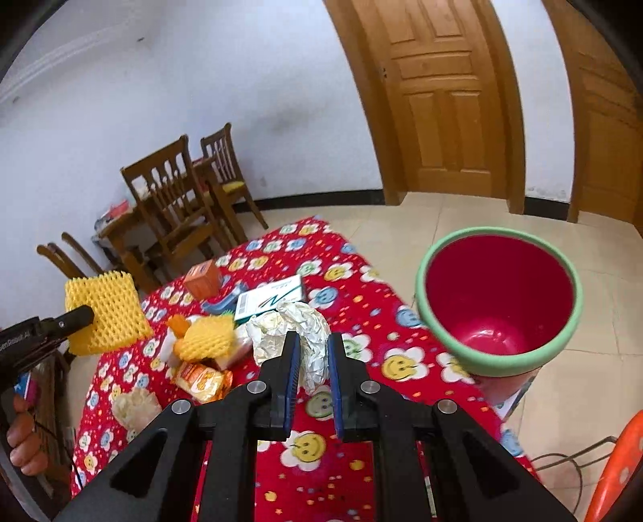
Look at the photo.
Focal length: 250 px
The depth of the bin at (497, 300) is 15.3 inches.
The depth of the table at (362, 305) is 10.5 inches.
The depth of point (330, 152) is 64.2 inches.
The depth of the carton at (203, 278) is 14.2 inches.
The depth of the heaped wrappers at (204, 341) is 8.9 inches.
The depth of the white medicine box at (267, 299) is 11.7 inches.
